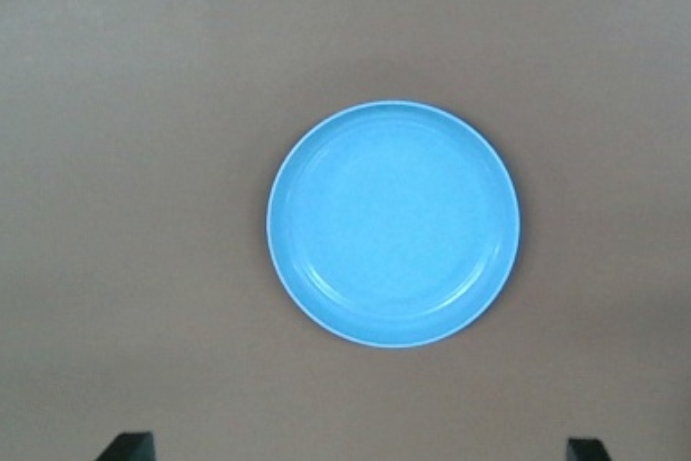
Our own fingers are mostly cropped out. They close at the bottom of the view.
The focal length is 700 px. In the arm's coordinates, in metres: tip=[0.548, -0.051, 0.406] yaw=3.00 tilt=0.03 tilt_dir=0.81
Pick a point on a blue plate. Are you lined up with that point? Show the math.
Blue plate: pixel (394, 224)
Where the gripper would land: (404, 204)
Gap right in the image ≈ -0.008 m
Gap up in the image ≈ -0.016 m
Image right, in the arm's axes = (cos(yaw), sin(yaw)) = (cos(3.00), sin(3.00)) = (-0.990, 0.141)
Image up, in the arm's axes = (-sin(yaw), cos(yaw)) = (-0.141, -0.990)
Move = gap right × image right + gap up × image up = -0.008 × (-0.990, 0.141) + (-0.016) × (-0.141, -0.990) = (0.010, 0.015) m
Target = tip + move = (0.548, -0.051) + (0.010, 0.015) = (0.558, -0.036) m
Length of the move = √(0.010² + 0.015²) = 0.018 m
Lined up (within 0.02 m)? 0.018 < 0.02, so yes
